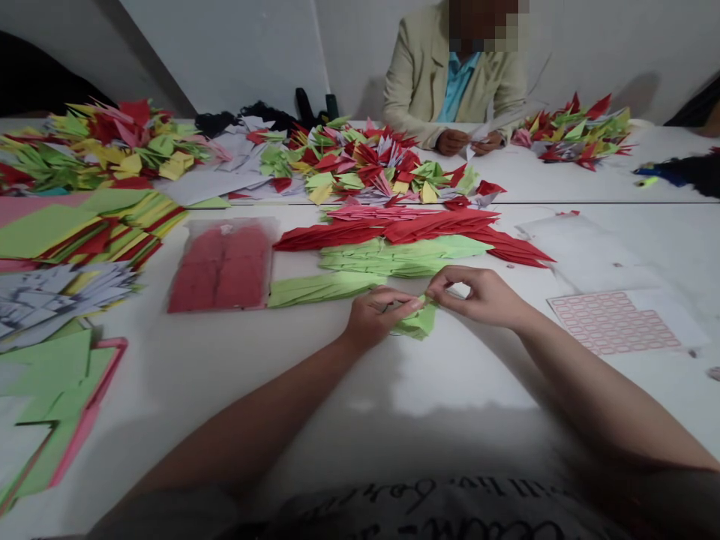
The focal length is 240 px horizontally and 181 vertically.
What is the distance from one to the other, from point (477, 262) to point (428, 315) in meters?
0.20

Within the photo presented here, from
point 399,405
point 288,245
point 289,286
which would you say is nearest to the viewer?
point 399,405

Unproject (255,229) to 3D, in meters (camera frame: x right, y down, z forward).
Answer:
(-0.188, -0.098, 0.463)

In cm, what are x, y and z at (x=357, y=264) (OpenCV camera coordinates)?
(-0.2, -1.3, 41.0)

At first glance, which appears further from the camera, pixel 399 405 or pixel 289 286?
pixel 289 286

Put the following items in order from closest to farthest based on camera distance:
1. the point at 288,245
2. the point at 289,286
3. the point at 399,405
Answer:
the point at 399,405 < the point at 289,286 < the point at 288,245

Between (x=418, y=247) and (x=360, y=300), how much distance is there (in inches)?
6.50

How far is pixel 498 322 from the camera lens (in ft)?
0.76

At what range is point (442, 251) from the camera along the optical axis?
377mm

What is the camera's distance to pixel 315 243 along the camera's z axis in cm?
42.9

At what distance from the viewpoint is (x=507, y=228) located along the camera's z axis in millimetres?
467

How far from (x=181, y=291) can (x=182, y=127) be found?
23.59 inches

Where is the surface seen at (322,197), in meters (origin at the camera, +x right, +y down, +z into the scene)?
(-0.079, -0.208, 0.525)

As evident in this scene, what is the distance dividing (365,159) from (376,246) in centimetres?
30.7

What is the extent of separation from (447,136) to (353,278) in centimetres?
56.9

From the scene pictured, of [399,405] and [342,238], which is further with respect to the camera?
[342,238]

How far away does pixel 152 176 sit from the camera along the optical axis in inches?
23.54

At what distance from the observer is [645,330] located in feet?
1.04

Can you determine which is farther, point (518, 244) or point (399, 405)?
point (518, 244)

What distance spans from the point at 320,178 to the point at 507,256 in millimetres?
432

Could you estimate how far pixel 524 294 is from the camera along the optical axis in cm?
37.5

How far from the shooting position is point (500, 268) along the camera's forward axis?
41.3 cm

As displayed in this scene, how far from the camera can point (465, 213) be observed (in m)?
0.41
